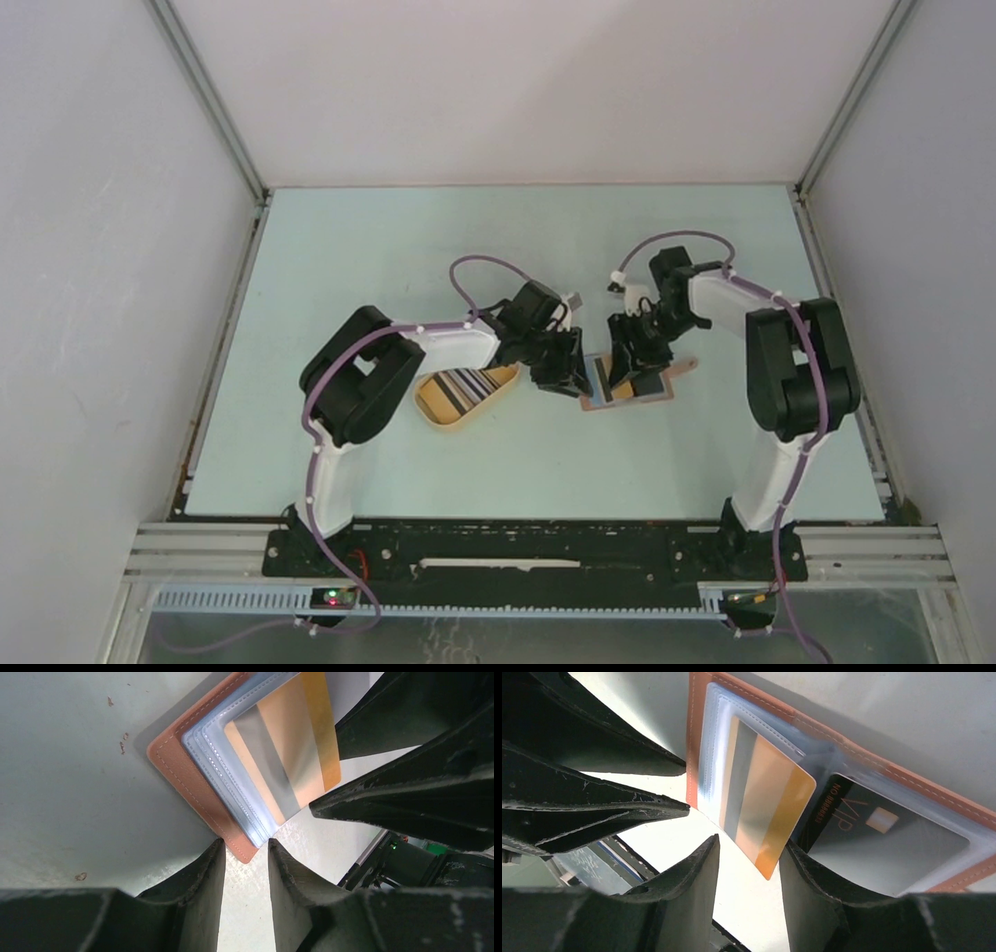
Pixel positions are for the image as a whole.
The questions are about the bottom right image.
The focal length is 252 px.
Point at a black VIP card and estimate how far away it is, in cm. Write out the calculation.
Position in the image: (875, 829)
Endpoints: (812, 811), (931, 870)
Span in pixels = √((931 - 812)² + (870 - 811)²) = 133 px
Real span ≈ 6.2 cm
Depth = focal length × real span / span in pixels = 252 × 6.2 / 133 = 11.7 cm
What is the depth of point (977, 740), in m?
0.085
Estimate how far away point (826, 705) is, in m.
0.104
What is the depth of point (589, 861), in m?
0.510
